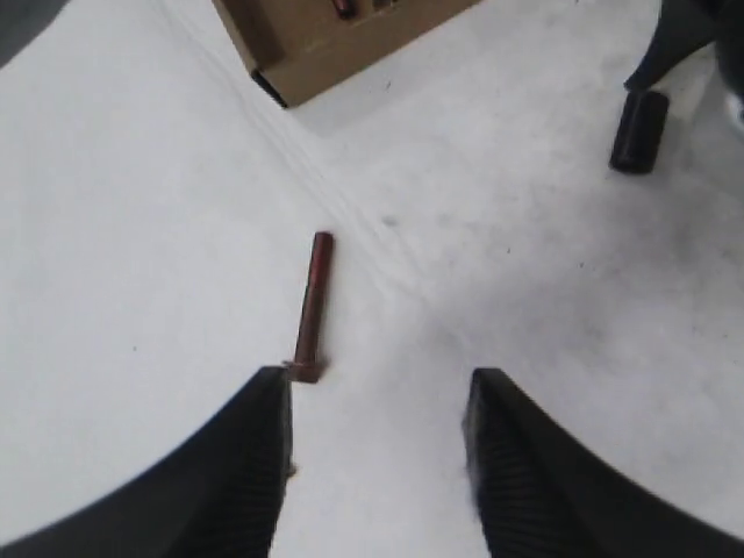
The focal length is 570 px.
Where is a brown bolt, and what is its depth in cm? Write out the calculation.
Location: (306, 369)
Edge pixels: (302, 381), (323, 232)
Size in the image = √((323 - 302)² + (381 - 232)²) = 150 px
Real size ≈ 7.2 cm
Distance = focal length × real size / size in the image = 570 × 7.2 / 150 = 27.4 cm
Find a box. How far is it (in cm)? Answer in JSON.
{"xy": [293, 64], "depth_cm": 27.7}
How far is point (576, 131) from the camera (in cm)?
26.9
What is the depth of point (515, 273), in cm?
26.1
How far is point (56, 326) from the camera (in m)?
0.323
